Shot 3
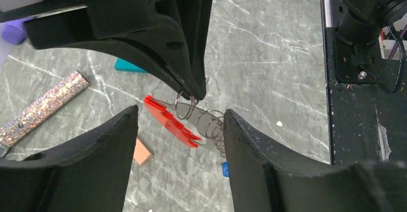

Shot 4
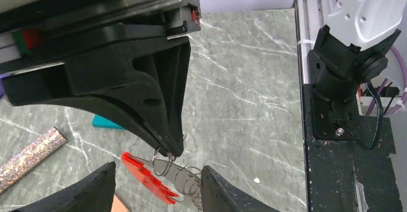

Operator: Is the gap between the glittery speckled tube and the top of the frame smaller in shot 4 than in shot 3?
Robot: no
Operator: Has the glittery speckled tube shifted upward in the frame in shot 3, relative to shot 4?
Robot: yes
